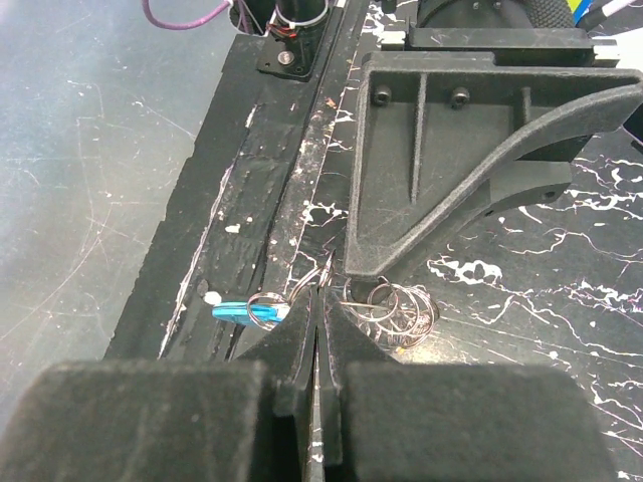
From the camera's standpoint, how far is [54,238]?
43.2 cm

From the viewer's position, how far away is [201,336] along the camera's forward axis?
388 mm

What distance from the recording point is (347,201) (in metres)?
0.422

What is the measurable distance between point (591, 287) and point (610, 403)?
0.103m

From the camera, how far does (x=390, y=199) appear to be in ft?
0.494

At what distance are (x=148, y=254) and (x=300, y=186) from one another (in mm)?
179

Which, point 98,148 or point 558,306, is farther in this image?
point 98,148

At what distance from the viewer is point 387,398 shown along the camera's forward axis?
3.1cm

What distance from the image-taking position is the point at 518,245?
392mm

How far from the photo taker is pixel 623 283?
1.221ft

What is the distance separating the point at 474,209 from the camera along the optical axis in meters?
0.180

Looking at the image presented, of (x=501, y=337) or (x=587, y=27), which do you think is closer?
(x=501, y=337)

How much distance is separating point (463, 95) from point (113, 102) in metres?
0.480

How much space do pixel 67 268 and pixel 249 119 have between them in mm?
259

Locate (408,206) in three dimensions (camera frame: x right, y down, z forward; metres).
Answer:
(0.033, -0.015, 0.149)

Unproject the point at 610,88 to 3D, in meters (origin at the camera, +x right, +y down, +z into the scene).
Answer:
(0.103, -0.056, 0.139)

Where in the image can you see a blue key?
[233,311]

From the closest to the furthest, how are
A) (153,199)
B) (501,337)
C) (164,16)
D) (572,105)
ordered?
1. (572,105)
2. (501,337)
3. (153,199)
4. (164,16)
